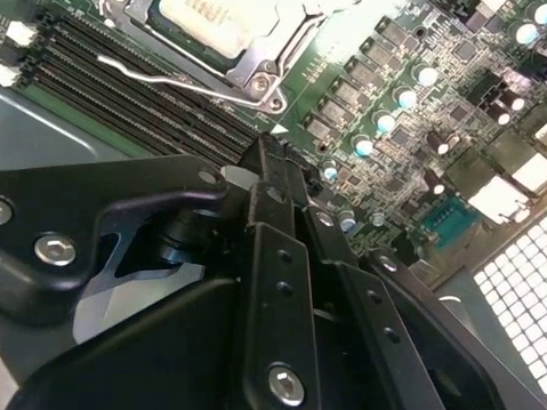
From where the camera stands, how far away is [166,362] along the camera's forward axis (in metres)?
0.065

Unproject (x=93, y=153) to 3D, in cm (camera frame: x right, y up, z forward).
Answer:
(-8.5, 2.4, 20.8)

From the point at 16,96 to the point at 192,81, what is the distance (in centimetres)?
8.1

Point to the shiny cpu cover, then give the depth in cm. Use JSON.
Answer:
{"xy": [324, 0], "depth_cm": 18.1}

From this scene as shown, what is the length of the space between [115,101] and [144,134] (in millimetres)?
20

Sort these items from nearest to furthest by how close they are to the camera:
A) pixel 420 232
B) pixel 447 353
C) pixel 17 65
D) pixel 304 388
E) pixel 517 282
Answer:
pixel 304 388, pixel 447 353, pixel 17 65, pixel 517 282, pixel 420 232

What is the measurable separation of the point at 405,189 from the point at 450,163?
24mm

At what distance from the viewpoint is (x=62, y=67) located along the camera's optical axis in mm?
191

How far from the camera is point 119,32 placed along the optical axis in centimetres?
18.6

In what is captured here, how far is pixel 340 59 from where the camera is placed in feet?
0.651

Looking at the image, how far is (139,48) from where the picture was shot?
0.191 metres

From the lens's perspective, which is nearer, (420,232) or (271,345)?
(271,345)

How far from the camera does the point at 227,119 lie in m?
0.208

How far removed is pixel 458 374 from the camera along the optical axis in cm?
9.8

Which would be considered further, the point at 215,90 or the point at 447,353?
the point at 215,90

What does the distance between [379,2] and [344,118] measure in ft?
0.167

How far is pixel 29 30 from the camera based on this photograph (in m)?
0.170

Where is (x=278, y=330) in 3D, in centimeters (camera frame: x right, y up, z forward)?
(0.1, -2.0, 7.3)
